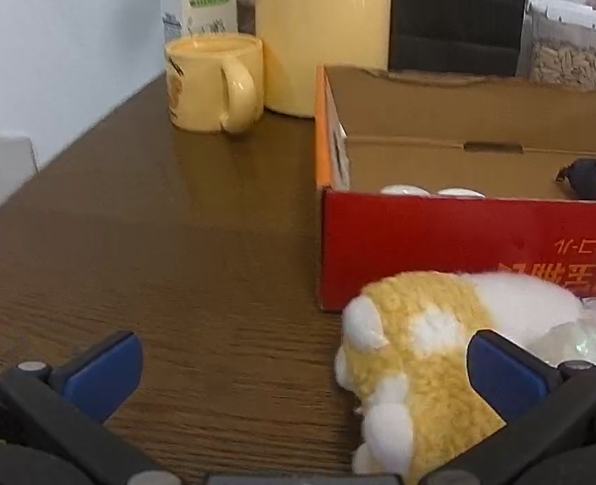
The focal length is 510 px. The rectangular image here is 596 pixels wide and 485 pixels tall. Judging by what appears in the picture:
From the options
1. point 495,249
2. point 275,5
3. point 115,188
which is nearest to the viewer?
point 495,249

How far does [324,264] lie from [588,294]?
0.15 metres

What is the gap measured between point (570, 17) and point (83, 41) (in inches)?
28.70

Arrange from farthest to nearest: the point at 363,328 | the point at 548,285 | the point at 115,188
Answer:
the point at 115,188, the point at 548,285, the point at 363,328

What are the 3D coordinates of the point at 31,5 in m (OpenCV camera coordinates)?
(-0.462, -0.397, 0.723)

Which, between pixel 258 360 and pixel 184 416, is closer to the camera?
pixel 184 416

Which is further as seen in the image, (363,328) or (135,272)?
(135,272)

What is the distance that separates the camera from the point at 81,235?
1.076ft

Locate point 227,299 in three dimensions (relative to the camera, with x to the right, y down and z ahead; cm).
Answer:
(-3.9, 3.1, 27.7)

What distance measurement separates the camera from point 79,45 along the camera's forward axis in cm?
75.4

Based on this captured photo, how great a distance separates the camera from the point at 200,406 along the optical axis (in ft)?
0.71

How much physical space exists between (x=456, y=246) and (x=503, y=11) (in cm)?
43.5

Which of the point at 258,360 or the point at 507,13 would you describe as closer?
the point at 258,360

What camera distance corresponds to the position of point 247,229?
0.33m

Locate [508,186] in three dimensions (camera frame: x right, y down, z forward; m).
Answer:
(0.167, -0.043, 0.381)

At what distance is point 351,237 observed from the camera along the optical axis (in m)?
0.23

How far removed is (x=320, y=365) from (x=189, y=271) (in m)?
0.10

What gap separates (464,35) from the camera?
55.3cm

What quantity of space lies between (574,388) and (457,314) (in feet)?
0.32

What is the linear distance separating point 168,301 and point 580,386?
0.23 meters

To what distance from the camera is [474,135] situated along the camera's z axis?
43.5 centimetres

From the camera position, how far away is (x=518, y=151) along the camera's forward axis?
437 mm

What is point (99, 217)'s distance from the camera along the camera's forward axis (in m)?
0.34
